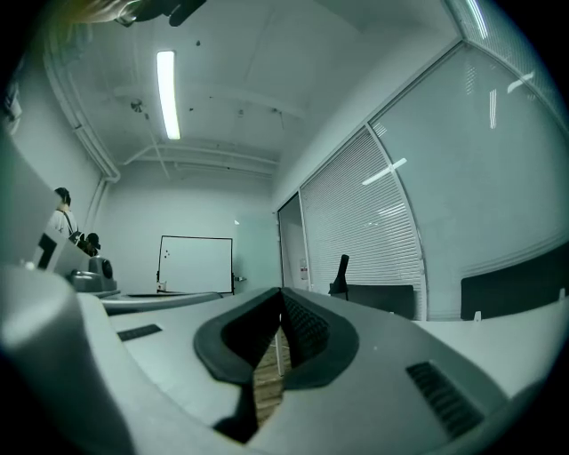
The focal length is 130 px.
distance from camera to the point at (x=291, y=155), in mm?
The depth is 2222 millimetres.

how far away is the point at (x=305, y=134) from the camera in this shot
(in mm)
Estimated at 1838 millimetres.

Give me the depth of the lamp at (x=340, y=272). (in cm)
The depth is 74.5 centimetres.

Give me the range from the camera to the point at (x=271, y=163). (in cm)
Its depth is about 291.4 centimetres.

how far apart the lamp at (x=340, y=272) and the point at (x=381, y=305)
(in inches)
I get 19.6 inches.

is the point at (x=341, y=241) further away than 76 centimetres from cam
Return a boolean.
true

